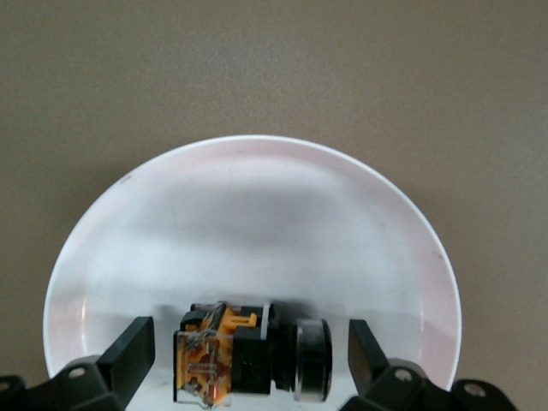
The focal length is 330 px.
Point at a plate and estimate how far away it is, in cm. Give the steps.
Position in the image: (248, 220)
Edges: (52, 273), (452, 273)
Apparent size = 452 − 52 = 400 px
True size ≈ 17.1 cm
Depth = focal length × true size / apparent size = 330 × 17.1 / 400 = 14.1 cm
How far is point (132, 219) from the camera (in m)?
0.151
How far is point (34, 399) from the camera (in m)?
0.099
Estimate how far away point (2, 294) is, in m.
0.161
